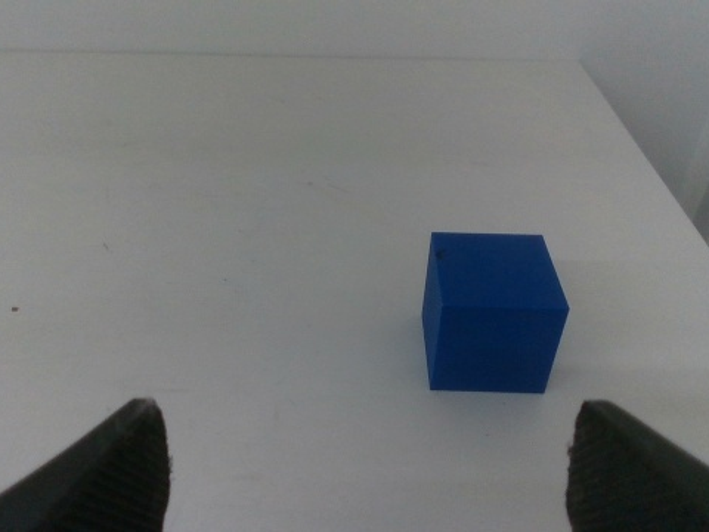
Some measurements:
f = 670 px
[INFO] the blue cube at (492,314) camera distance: 27.3 cm.
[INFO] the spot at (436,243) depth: 30.0 cm.
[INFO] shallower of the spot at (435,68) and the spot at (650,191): The spot at (650,191).
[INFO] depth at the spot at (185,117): 50.4 cm.
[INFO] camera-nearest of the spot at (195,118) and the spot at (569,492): The spot at (569,492).
